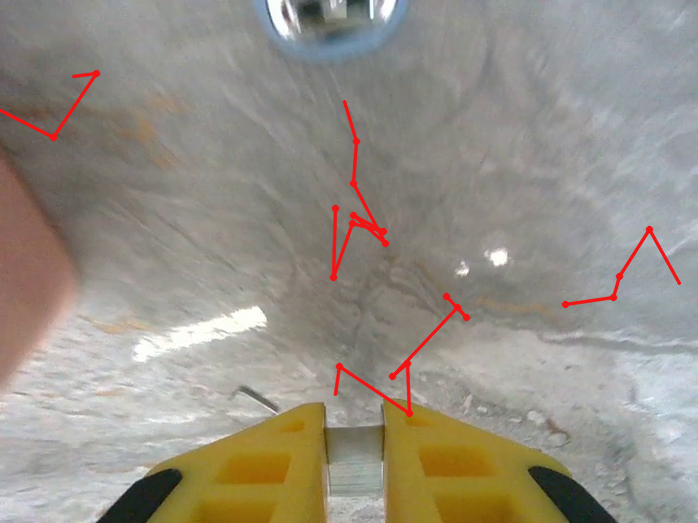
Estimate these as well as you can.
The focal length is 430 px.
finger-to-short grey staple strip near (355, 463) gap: 0.4 in
